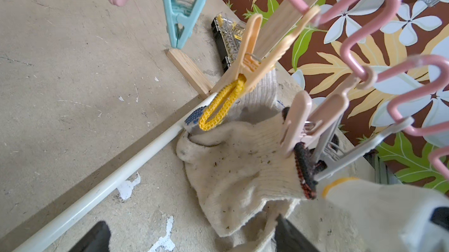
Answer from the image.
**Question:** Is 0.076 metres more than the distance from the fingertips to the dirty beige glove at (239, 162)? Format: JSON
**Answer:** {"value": false}

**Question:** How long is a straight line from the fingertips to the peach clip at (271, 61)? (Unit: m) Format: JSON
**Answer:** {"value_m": 0.107}

